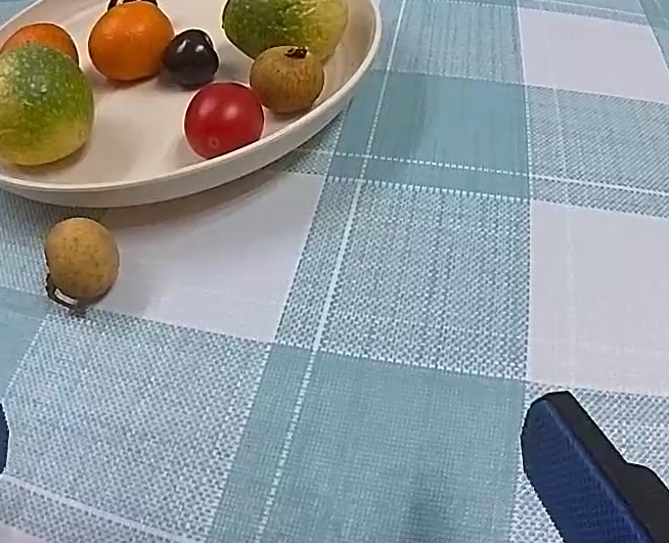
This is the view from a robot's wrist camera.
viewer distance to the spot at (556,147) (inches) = 9.7
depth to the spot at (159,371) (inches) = 7.4
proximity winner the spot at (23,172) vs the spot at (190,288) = spot at (190,288)
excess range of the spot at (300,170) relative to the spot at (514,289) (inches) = 1.7
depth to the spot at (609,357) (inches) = 7.2
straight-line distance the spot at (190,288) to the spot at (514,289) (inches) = 4.3
